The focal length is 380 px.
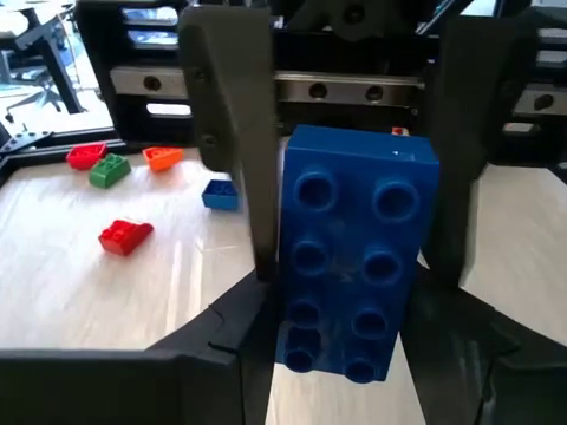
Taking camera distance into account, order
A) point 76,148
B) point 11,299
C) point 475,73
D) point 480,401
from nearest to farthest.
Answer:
point 480,401
point 475,73
point 11,299
point 76,148

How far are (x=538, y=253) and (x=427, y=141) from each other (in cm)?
35.8

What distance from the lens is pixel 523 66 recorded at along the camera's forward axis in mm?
112

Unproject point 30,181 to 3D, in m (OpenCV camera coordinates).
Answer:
(-0.356, -0.044, 0.542)

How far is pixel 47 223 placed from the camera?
46.5cm

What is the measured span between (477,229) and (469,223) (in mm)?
352

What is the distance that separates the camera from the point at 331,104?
0.464 feet

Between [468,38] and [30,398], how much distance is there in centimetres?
12.4

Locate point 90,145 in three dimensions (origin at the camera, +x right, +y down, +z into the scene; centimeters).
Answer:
(-28.3, -9.8, 56.6)

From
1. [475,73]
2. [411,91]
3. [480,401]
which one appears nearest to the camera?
[480,401]

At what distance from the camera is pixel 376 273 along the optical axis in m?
0.087

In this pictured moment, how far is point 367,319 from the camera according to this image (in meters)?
0.093

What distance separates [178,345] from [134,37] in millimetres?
121

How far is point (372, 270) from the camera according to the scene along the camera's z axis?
0.284 feet

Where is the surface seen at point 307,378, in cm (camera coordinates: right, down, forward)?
(1.9, 12.7, 29.1)

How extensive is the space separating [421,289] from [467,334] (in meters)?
0.021

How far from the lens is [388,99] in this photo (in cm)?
13.5

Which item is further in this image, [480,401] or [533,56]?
[533,56]

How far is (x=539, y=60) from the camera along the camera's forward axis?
133mm

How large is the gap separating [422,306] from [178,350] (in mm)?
51

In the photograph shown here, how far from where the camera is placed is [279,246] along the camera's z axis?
89mm

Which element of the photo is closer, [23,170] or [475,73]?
[475,73]

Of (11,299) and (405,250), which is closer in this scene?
(405,250)
